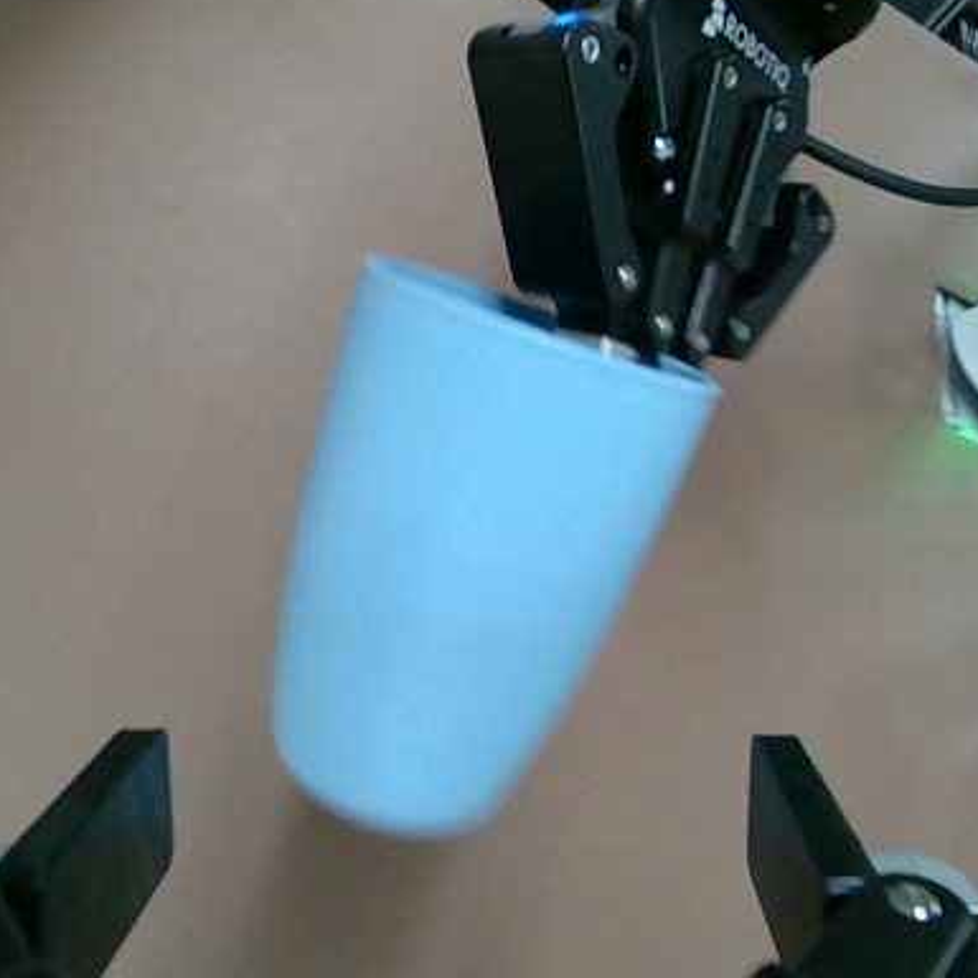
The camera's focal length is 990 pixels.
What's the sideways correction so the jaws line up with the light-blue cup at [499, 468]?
Right 0.3 cm
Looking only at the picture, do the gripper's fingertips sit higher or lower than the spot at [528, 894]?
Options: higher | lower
higher
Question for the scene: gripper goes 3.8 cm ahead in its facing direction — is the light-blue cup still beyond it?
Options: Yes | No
Yes
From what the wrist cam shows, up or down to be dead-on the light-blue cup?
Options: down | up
up
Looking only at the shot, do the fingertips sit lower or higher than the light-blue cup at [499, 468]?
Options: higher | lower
lower
